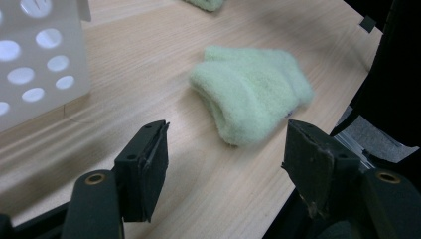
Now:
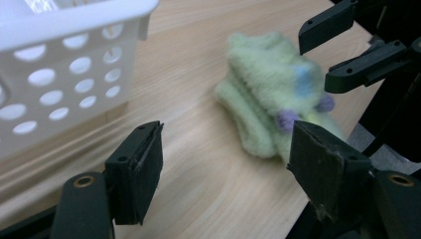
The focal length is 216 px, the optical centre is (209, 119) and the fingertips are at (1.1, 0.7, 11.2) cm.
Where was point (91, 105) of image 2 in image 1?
[40, 98]
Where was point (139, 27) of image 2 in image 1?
[77, 3]
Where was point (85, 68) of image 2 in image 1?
[14, 54]
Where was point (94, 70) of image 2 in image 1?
[28, 56]
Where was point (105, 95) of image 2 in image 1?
[55, 86]
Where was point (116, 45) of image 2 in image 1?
[49, 26]
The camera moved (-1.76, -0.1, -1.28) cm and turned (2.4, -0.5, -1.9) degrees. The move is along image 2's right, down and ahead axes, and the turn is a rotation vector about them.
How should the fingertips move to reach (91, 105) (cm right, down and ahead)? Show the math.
Match in image 1: (40, 98)
Lens distortion: small
Without the rotation = (40, 98) rotated by (-2.4, 0.5, 1.9) degrees = (44, 102)
Shift in x = 44 - 91 = -47 px
Pixels from centre = 44 - 209 = -165 px
Depth = (focal length × move right - pixels from centre × move ahead) / shift = (216 × (-1.76) - (-165) × (-1.28)) / (-47) = (-380.16 - 211.2) / (-47) = -591.36 / (-47) = 12.6 cm
Right of the camera = (x - centre x) × depth / focal length = (91 - 209) × 12.6 / 216 = -6.9 cm
Down from the camera = (y - centre y) × depth / focal length = (105 - 119) × 12.6 / 216 = -0.8 cm
From the fingertips = (right, down, depth) - fingertips = (-6.9, -0.8, 12.6) - (1.1, 0.7, 11.2) = (-8.0, -1.5, 1.4) cm
Would the fingertips close on that exact spot? no
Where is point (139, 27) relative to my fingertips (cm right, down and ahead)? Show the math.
Match in image 1: (77, 3)
Lens distortion: small
Without the rotation = (77, 3) rotated by (-2.4, 0.5, 1.9) degrees = (86, 11)
Shift in x = 86 - 139 = -53 px
Pixels from centre = 86 - 209 = -123 px
Depth = (focal length × move right - pixels from centre × move ahead) / shift = (216 × (-1.76) - (-123) × (-1.28)) / (-53) = (-380.16 - 157.44) / (-53) = -537.6 / (-53) = 10.1 cm
Right of the camera = (x - centre x) × depth / focal length = (139 - 209) × 10.1 / 216 = -3.3 cm
Down from the camera = (y - centre y) × depth / focal length = (27 - 119) × 10.1 / 216 = -4.3 cm
From the fingertips = (right, down, depth) - fingertips = (-3.3, -4.3, 10.1) - (1.1, 0.7, 11.2) = (-4.4, -5.0, -1.1) cm
Would the fingertips close on that exact spot? no
